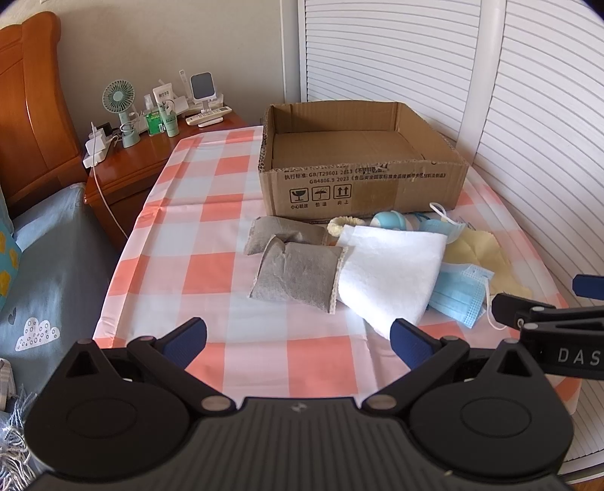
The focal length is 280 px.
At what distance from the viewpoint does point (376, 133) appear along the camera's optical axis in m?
0.477

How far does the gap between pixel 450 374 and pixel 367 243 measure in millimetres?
197

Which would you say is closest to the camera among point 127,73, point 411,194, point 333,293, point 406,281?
point 406,281

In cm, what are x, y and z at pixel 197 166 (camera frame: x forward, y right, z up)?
(44.1, -17.1, 15.0)

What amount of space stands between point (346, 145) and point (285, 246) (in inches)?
10.26

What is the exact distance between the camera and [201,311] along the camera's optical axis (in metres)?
0.260

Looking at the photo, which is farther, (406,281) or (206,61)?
(206,61)

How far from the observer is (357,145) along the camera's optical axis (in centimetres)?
44.0

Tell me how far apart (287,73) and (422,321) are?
1.048 m

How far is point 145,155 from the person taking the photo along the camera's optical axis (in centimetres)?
61.8

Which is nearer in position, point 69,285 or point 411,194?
point 411,194

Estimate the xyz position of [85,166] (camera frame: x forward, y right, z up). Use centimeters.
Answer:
(61.3, -61.9, 25.5)

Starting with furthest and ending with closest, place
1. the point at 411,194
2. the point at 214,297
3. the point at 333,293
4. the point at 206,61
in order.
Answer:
1. the point at 206,61
2. the point at 411,194
3. the point at 214,297
4. the point at 333,293

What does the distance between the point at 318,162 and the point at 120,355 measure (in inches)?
14.63

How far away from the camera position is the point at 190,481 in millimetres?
35

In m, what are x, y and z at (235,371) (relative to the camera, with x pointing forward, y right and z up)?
(0.219, -0.053, -0.098)

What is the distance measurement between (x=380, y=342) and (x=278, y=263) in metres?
0.118

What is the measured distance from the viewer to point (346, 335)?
0.773ft

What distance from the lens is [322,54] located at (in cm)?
77.9

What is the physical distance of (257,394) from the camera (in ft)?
0.671

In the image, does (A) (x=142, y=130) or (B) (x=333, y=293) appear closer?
(B) (x=333, y=293)

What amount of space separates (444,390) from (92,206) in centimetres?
75.6

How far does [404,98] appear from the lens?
58.6 cm
